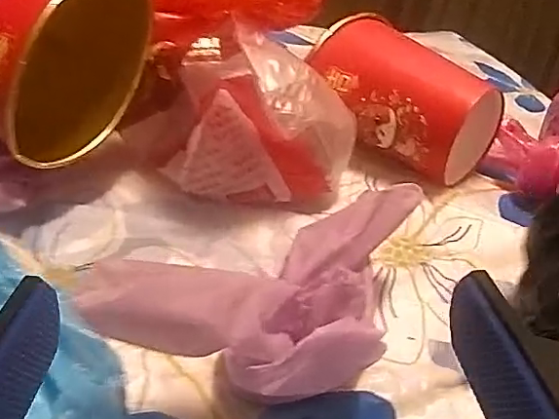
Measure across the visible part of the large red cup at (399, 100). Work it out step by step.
Real size: about 5.6 cm
Edges: (371, 147), (430, 49)
Apparent size = sqrt((430 - 371)^2 + (147 - 49)^2) = 114 px
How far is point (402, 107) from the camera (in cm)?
26.7
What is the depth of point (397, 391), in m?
0.178
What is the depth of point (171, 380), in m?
0.168
